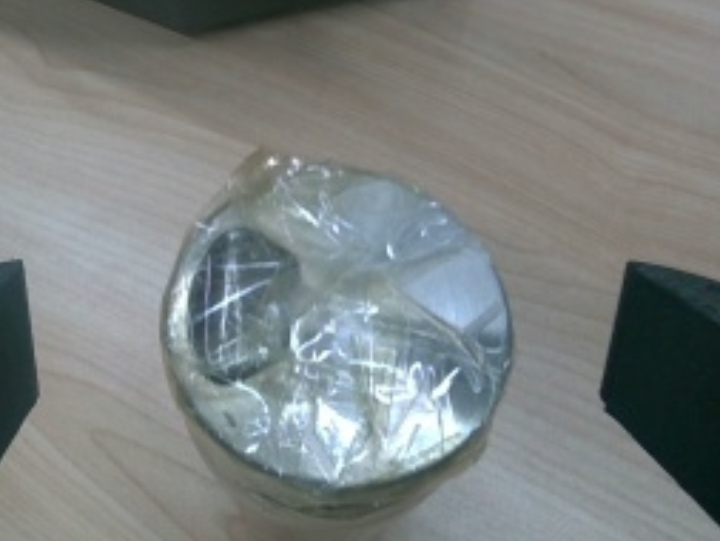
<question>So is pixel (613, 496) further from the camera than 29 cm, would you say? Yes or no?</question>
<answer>no</answer>
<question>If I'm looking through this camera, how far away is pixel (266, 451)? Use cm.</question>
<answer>8.3 cm</answer>
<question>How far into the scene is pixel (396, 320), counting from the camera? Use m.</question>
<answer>0.092 m</answer>
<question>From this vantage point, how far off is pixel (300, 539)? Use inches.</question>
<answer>6.7 in</answer>
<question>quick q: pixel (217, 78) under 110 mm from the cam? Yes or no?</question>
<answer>no</answer>
